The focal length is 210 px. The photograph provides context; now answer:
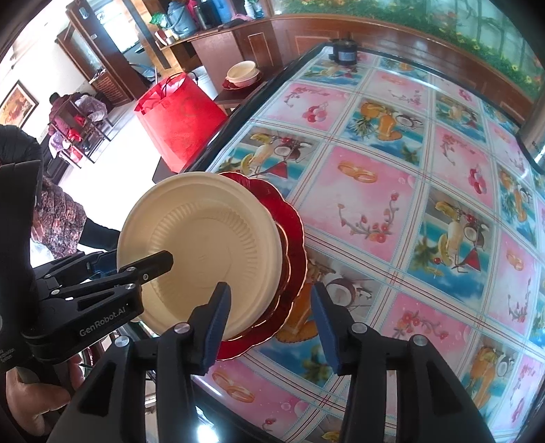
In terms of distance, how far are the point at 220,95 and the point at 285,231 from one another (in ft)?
3.126

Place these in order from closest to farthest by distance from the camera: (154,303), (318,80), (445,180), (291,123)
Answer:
(154,303) < (445,180) < (291,123) < (318,80)

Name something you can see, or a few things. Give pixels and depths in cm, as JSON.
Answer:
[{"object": "beige plate", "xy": [203, 247], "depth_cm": 17.8}, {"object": "red plates", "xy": [293, 247], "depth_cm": 19.0}]

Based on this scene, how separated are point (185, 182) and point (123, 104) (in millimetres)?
4102

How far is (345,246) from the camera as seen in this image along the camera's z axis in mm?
222

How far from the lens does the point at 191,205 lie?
179 millimetres

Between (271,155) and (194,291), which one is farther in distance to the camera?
(271,155)

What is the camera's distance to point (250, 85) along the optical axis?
0.851 meters

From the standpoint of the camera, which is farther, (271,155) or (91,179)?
(91,179)

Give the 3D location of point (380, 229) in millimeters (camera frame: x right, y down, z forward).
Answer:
(123, 8, 220)

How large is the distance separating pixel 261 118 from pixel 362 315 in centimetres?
33.1

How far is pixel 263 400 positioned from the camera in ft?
0.536

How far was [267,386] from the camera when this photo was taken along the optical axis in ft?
0.561

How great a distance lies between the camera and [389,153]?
0.257 m

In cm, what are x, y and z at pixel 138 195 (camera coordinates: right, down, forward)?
(-105.2, -21.8, 143.0)

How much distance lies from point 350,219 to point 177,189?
0.604 ft

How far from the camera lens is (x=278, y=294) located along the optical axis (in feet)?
0.557

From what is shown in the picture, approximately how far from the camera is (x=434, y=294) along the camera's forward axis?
0.570ft
